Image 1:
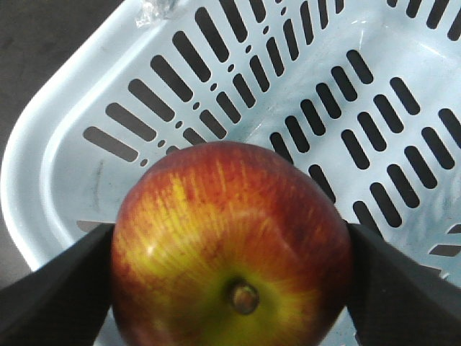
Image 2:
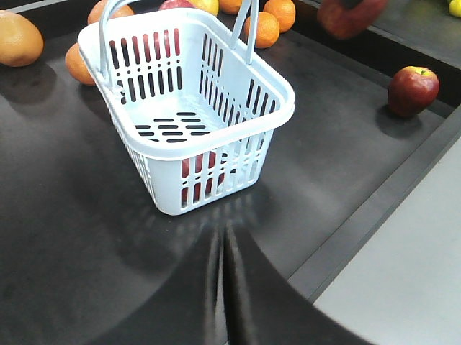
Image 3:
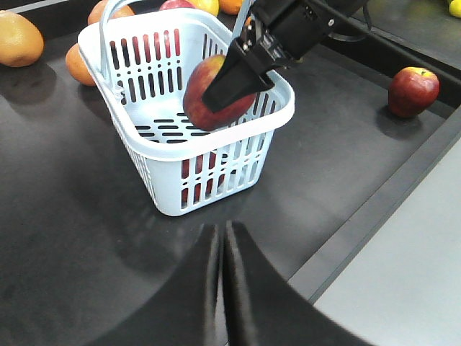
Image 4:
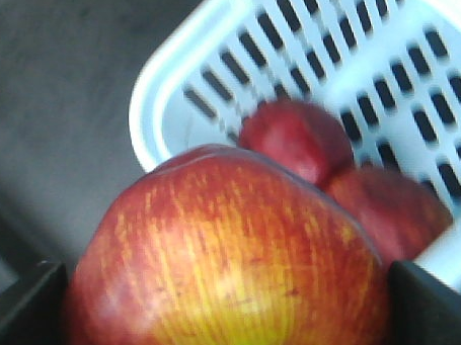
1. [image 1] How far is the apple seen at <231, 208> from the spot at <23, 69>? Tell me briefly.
Close to 38.5 cm.
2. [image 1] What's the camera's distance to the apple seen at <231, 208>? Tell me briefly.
8.9 cm, roughly.
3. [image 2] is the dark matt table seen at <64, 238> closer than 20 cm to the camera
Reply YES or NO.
NO
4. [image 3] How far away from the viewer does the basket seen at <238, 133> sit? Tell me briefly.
Roughly 36.9 cm from the viewpoint.
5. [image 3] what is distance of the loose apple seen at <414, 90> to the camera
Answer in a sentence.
I'd say 56.0 cm.
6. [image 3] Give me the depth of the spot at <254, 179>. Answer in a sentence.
The spot at <254, 179> sits about 47.9 cm away.
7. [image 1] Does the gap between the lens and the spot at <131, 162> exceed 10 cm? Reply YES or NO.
YES
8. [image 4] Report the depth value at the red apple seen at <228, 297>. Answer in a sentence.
It's 9.2 cm away.
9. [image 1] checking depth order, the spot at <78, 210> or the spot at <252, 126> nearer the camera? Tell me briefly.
The spot at <78, 210>, by the look of it.
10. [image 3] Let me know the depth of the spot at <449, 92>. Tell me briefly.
About 63.3 cm from the camera.
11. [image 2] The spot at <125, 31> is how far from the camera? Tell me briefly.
Close to 50.7 cm.
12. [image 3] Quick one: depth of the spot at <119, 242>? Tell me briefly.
Estimated at 43.0 cm.
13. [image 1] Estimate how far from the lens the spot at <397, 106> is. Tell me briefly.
About 27.2 cm from the camera.
